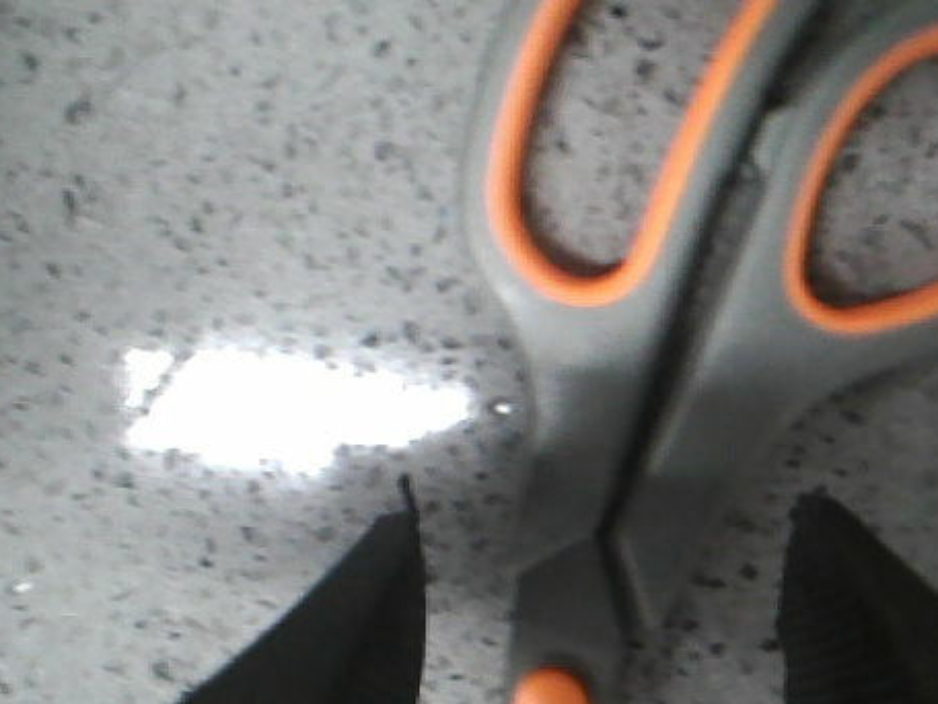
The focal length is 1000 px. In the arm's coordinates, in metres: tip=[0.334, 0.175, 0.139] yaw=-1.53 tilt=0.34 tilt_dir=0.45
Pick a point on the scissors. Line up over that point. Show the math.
Scissors: pixel (638, 464)
Going straight down, the gripper lands at: (633, 541)
Offset right in the picture ≈ 0.001 m
Offset up in the picture ≈ 0.010 m
Picture right, in the arm's axes = (cos(yaw), sin(yaw)) = (cos(-1.53), sin(-1.53)) = (0.041, -0.999)
Picture up, in the arm's axes = (-sin(yaw), cos(yaw)) = (0.999, 0.041)
Move = offset right * picture right + offset up * picture up = 0.001 * (0.041, -0.999) + 0.010 * (0.999, 0.041) = (0.010, -0.001) m
New position = tip + move = (0.334, 0.175) + (0.010, -0.001) = (0.344, 0.174) m
Length of the move = sqrt(0.010^2 + (-0.001)^2) = 0.010 m
Already lined up (within 0.02 m)? 0.010 < 0.02, so yes
